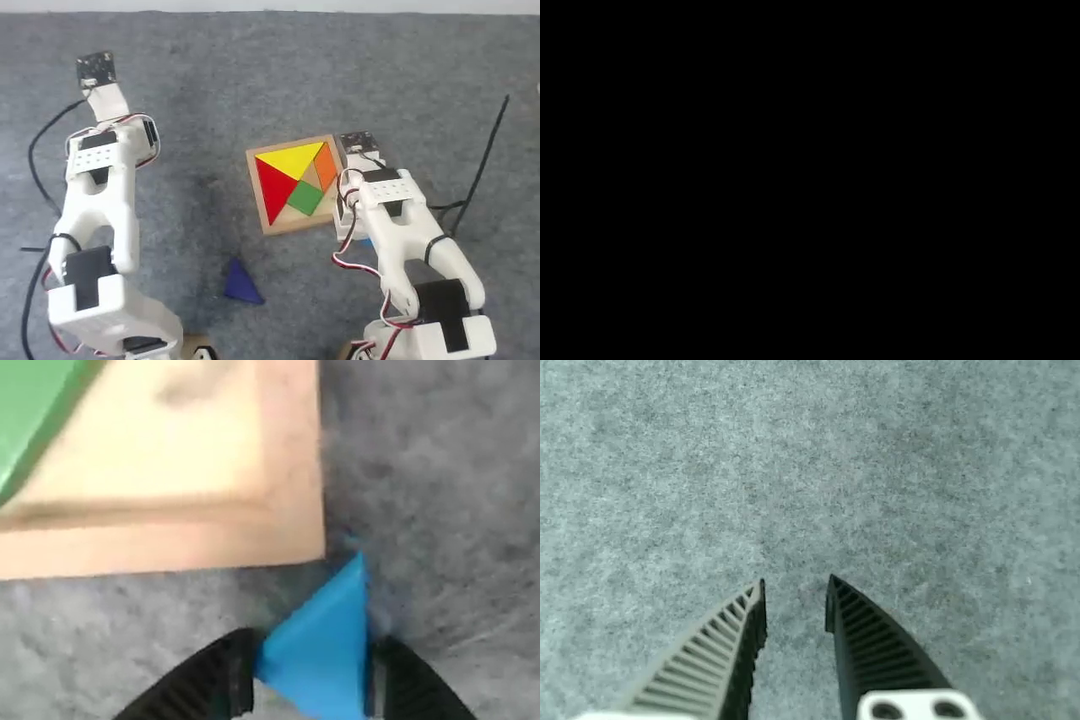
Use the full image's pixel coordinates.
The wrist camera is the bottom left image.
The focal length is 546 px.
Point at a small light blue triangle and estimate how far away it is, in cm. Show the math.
Location: (323, 637)
Opposite edges: (258, 651), (366, 651)
Size in pixels = 366 - 258 = 108 px
Actual size ≈ 2.4 cm
Depth = focal length * actual size / size in pixels = 546 * 2.4 / 108 = 12.1 cm
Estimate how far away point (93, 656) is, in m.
0.133
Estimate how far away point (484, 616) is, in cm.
11.8
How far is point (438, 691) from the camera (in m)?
0.107
